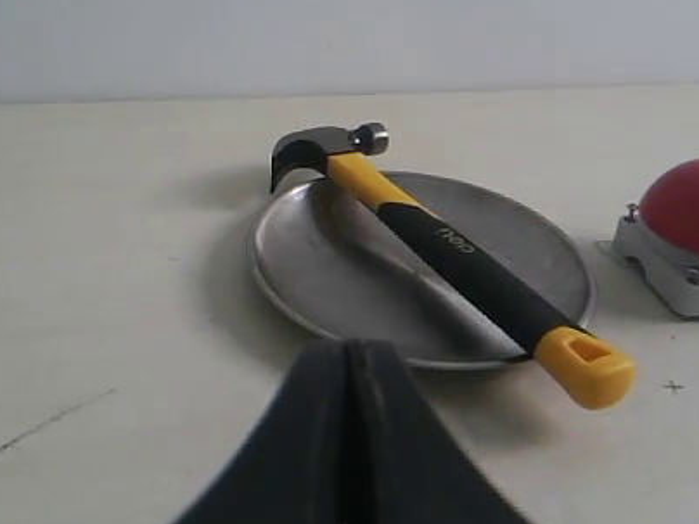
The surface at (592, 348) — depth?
38.9cm or so.
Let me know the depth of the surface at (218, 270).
About 49.8cm from the camera.
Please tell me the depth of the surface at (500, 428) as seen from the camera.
41.3cm from the camera.
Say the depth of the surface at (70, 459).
About 37.3cm.
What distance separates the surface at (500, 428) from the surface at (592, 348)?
The distance is about 5.9cm.
